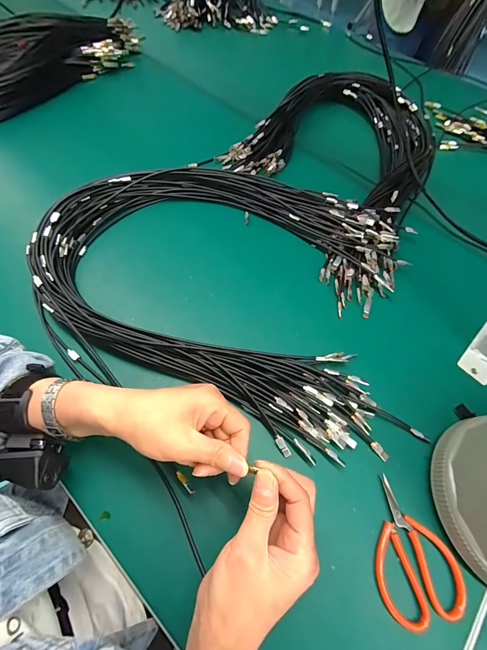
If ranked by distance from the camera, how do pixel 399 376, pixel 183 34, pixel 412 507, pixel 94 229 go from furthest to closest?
pixel 183 34, pixel 94 229, pixel 399 376, pixel 412 507

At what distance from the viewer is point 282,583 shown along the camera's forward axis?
19.0 centimetres

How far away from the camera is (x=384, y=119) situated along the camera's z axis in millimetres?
646

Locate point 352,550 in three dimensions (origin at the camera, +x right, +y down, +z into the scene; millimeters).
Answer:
(102, 212, 281)

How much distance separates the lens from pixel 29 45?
2.060 ft

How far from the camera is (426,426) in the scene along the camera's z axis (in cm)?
36.4

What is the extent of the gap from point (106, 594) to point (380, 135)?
2.799 ft

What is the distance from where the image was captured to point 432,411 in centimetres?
37.2

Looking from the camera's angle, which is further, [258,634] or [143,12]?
[143,12]

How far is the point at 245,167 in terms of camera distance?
535 millimetres

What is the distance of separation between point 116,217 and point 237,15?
34.61 inches

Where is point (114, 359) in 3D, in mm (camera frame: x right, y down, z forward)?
(-151, 40, 350)

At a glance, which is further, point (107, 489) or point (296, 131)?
point (296, 131)

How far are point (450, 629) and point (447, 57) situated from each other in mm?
1325

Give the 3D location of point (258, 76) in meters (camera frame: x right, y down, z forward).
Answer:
(0.049, -0.796, 0.960)

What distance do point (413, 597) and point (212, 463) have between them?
22.6cm

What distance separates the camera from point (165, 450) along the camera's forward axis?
22.0 cm

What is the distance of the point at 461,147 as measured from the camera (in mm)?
627

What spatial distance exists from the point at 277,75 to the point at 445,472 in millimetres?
1173

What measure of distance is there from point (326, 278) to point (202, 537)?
346 millimetres

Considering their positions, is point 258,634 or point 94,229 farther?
point 94,229

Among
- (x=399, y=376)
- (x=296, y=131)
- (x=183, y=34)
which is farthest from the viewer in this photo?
(x=183, y=34)

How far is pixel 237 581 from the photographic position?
187 millimetres
